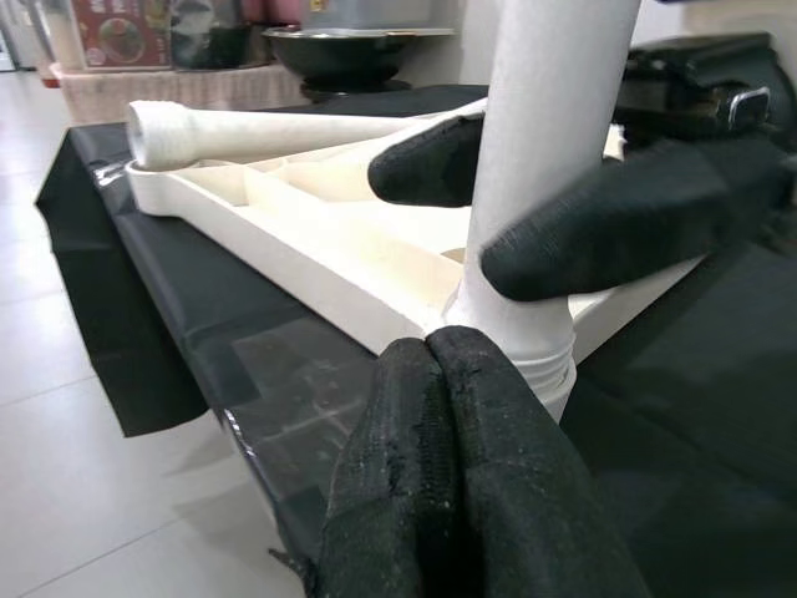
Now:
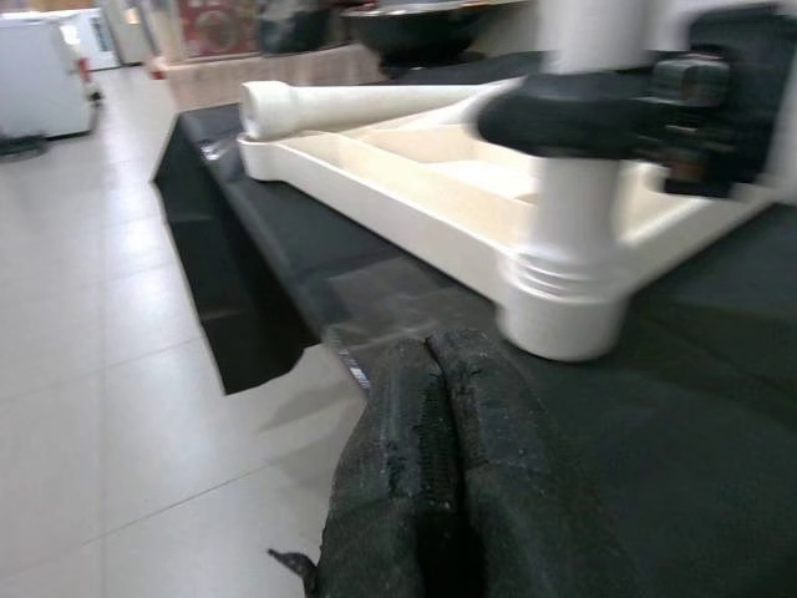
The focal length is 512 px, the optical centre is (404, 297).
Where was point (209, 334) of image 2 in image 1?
[102, 376]
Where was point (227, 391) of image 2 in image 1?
[127, 435]
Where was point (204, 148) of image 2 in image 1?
[96, 171]
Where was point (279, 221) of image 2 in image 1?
[175, 265]
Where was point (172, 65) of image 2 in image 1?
[68, 73]
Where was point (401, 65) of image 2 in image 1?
[325, 89]
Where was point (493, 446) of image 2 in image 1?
on the gripper
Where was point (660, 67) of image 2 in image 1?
moved
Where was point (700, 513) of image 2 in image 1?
out of view
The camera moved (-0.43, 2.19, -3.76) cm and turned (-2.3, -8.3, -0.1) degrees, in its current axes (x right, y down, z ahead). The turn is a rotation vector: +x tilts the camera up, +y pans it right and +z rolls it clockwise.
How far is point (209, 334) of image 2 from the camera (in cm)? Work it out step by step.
In image 1: (102, 376)
Lens distortion: small
Without the rotation = (102, 376) rotated by (2.3, 8.3, 0.1) degrees = (196, 350)
Parallax in y = 350 − 334 = 16 px
Pixels from centre = 350 − 297 = 53 px
Depth = (focal length × move down − pixels from centre × move ahead) / parallax = (512 × 2.19 − 53 × (-3.76)) / 16 = (1121.28 − (-199.28)) / 16 = 1320.56 / 16 = 82.5 cm
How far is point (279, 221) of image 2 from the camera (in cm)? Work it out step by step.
In image 1: (175, 265)
Lens distortion: small
Without the rotation = (175, 265) rotated by (2.3, 8.3, 0.1) degrees = (259, 246)
Parallax in y = 246 − 221 = 25 px
Pixels from centre = 246 − 297 = -51 px
Depth = (focal length × move down − pixels from centre × move ahead) / parallax = (512 × 2.19 − (-51) × (-3.76)) / 25 = (1121.28 − 191.76) / 25 = 929.52 / 25 = 37.2 cm
